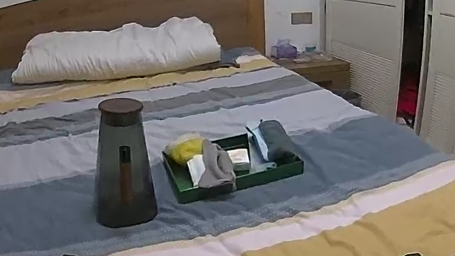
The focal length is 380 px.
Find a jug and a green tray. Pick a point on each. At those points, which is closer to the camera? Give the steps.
Jug: at (123, 172), depth ≈ 69.2 cm
Green tray: at (186, 191), depth ≈ 77.9 cm
Comparison: 69.2 < 77.9
Closer to the camera: jug
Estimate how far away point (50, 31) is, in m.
1.888
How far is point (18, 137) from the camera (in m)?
1.155
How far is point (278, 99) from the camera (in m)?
1.371
